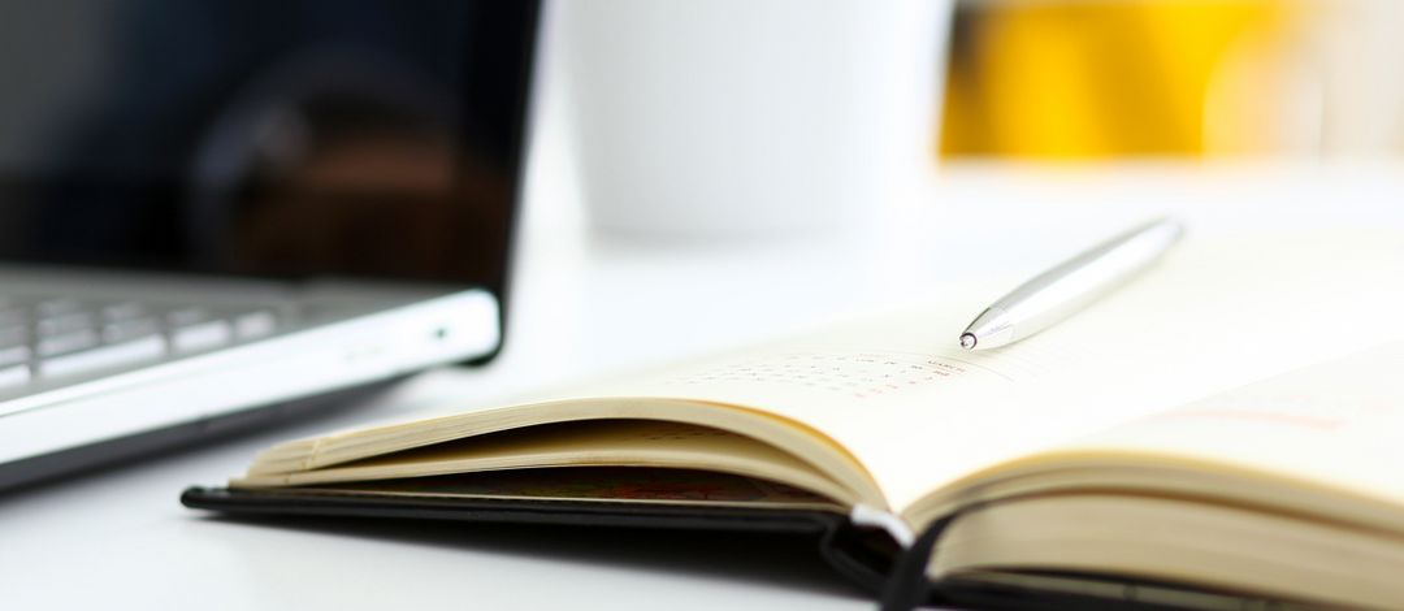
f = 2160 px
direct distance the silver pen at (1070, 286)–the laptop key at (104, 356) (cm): 31
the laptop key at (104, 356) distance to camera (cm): 69
